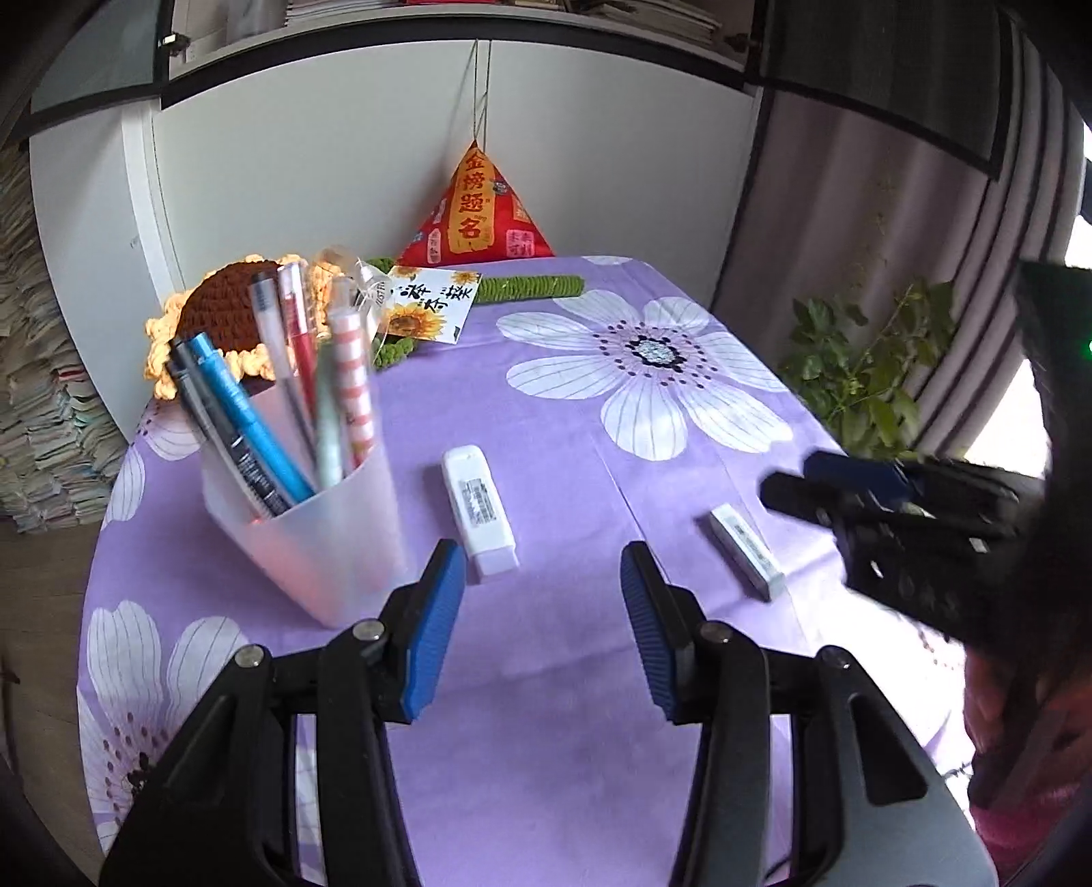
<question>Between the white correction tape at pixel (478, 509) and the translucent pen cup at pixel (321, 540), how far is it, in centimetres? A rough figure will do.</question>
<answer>approximately 9 centimetres</answer>
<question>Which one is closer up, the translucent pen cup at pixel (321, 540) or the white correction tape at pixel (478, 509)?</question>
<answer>the translucent pen cup</answer>
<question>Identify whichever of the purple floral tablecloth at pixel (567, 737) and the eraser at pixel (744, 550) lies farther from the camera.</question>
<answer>the eraser</answer>
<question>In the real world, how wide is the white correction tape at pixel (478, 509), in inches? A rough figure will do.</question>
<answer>approximately 1 inch</answer>
